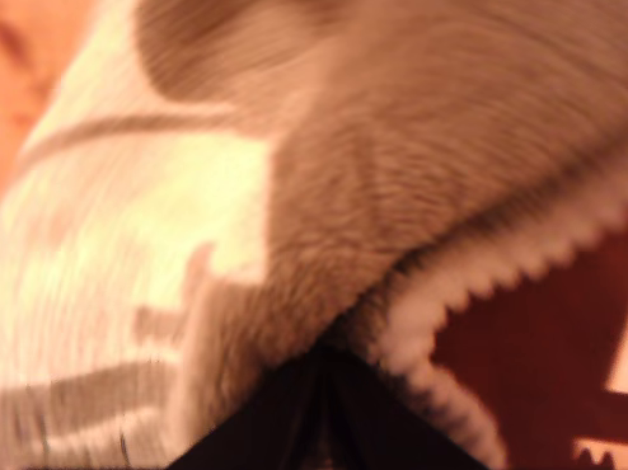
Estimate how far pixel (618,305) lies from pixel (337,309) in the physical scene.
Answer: 2 in
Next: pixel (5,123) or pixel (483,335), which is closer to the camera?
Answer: pixel (483,335)
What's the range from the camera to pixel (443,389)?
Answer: 5 in
